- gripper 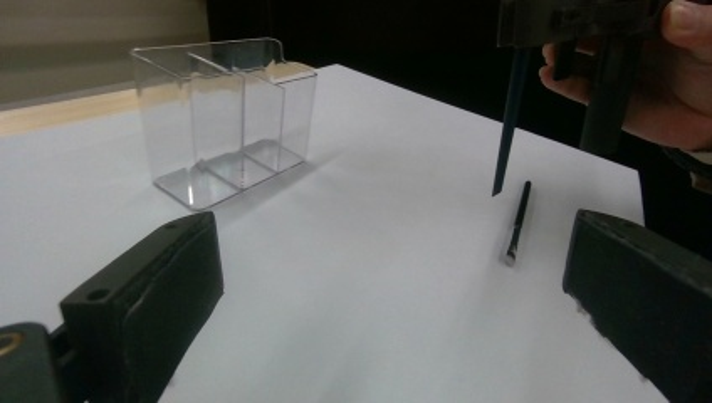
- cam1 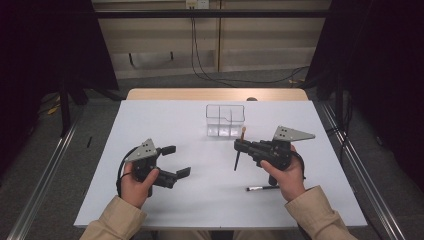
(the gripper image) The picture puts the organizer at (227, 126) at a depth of two hundred fifty-three millimetres.
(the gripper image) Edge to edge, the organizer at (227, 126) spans one hundred thirty-three millimetres.
